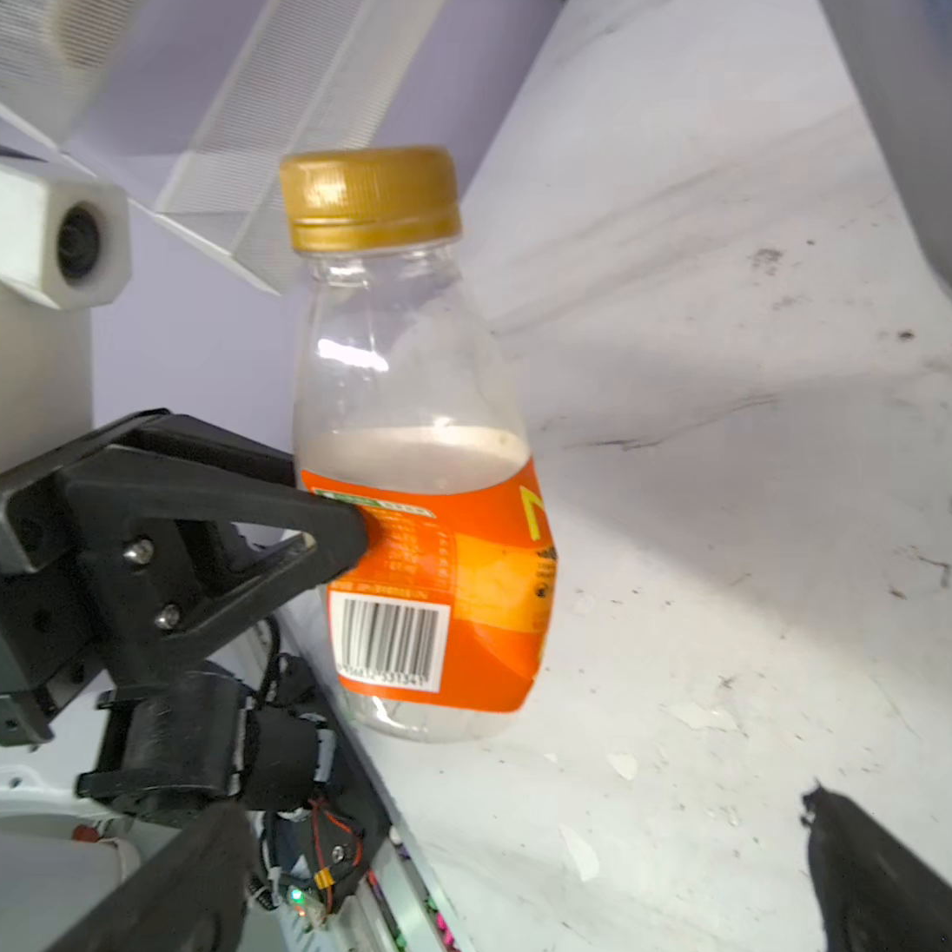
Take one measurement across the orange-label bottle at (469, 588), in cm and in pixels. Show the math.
Physical size: about 6.8 cm
Edges: (328, 594), (553, 586)
Size in the image = sqrt((553 - 328)^2 + (594 - 586)^2) = 225 px
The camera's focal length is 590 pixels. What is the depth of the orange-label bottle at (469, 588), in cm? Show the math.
Depth = focal length * physical size / size in the image = 590 * 6.8 / 225 = 17.8 cm
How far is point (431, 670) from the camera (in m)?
0.173
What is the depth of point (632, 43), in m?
0.529
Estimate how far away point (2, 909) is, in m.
0.502
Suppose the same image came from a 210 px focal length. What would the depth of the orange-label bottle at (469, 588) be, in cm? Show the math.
Depth = focal length * physical size / size in the image = 210 * 6.8 / 225 = 6.3 cm
